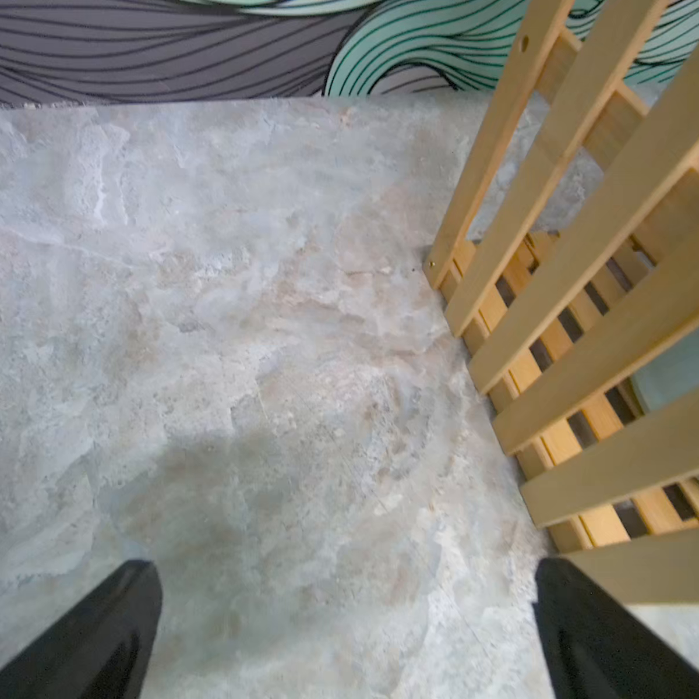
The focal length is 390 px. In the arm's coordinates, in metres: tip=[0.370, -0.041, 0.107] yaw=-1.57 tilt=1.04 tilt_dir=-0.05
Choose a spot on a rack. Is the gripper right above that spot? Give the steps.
Rack: pixel (640, 199)
Spot straight below the gripper: (327, 597)
Gap right in the picture ~ 0.090 m
Gap up in the picture ~ 0.096 m
Picture right, in the arm's axes = (cos(yaw), sin(yaw)) = (cos(-1.57), sin(-1.57)) = (0.001, -1.000)
Picture up, in the arm's axes = (-sin(yaw), cos(yaw)) = (1.000, 0.001)
Move = gap right * picture right + gap up * picture up = 0.090 * (0.001, -1.000) + 0.096 * (1.000, 0.001) = (0.096, -0.090) m
Goal = tip + move = (0.370, -0.041) + (0.096, -0.090) = (0.466, -0.131) m
Length of the move = sqrt(0.096**2 + (-0.090)**2) = 0.132 m
Lined up (within 0.02 m)? 0.132 >= 0.02, so no
